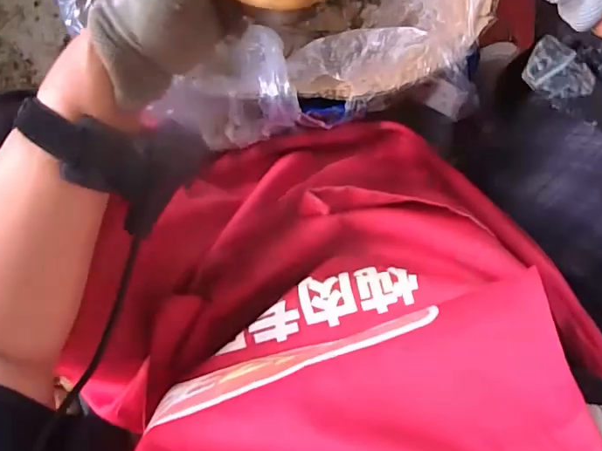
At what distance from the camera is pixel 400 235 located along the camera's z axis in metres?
0.348

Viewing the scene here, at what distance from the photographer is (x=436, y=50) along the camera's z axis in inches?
16.89

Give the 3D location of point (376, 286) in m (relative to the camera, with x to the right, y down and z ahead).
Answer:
(0.048, 0.040, 0.341)

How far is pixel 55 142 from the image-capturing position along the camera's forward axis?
26.4 centimetres

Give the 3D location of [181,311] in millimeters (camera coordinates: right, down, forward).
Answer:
(-83, 60, 362)

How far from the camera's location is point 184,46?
26.2 cm

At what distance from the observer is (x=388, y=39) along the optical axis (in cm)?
49.0

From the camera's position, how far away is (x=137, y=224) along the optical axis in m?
0.335

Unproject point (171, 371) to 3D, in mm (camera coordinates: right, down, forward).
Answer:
(-93, 104, 364)

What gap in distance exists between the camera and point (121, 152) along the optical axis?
28.4cm

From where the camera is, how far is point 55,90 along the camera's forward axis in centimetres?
26.3

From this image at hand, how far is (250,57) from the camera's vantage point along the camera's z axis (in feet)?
1.636
